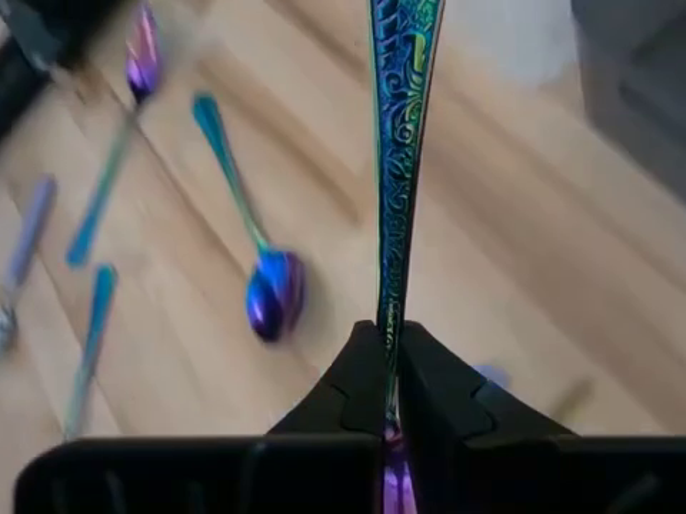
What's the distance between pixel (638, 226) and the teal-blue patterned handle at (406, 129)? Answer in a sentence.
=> The vector from pixel (638, 226) to the teal-blue patterned handle at (406, 129) has a length of 6.9 inches.
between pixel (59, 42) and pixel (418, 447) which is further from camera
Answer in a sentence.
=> In this photo, of pixel (59, 42) and pixel (418, 447), the more distant one is pixel (59, 42).
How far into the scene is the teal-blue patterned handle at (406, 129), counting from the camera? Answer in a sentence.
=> In this image, the depth of the teal-blue patterned handle at (406, 129) is roughly 3.6 inches.
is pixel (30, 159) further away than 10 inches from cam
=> yes
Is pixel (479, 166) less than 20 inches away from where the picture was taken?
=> yes
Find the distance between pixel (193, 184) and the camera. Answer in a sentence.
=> The distance from the camera to pixel (193, 184) is 13.0 inches.
